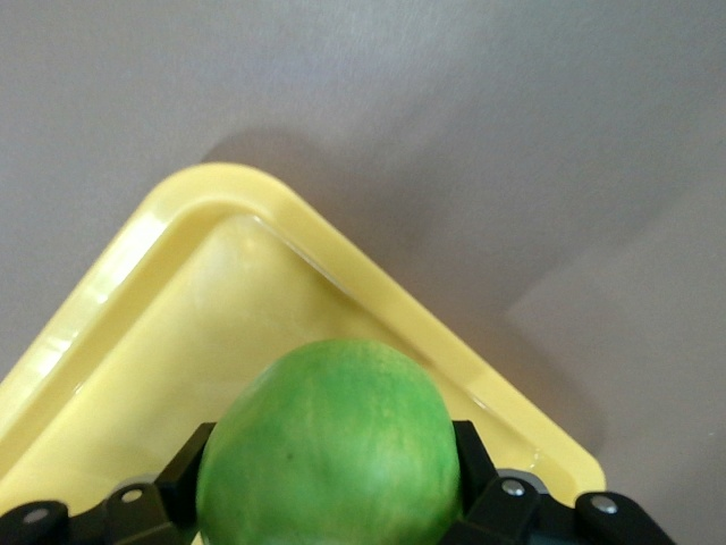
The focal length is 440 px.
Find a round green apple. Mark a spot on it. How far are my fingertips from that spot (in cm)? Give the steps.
Where the fingertips would meet: pixel (336, 434), depth ≈ 16.4 cm
Round green apple: pixel (334, 451), depth ≈ 11.0 cm
Ahead = object depth − fingertip depth = 11.0 − 16.4 = -5.4 cm
Right of the fingertips ≈ 0.3 cm
Down from the fingertips ≈ -1.5 cm
Total distance = √(ahead² + right² + down²) = √((-5.4)² + 0.3² + (-1.5)²) = 5.6 cm
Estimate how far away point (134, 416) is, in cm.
21.1
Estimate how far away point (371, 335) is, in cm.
19.8
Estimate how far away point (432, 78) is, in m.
0.172
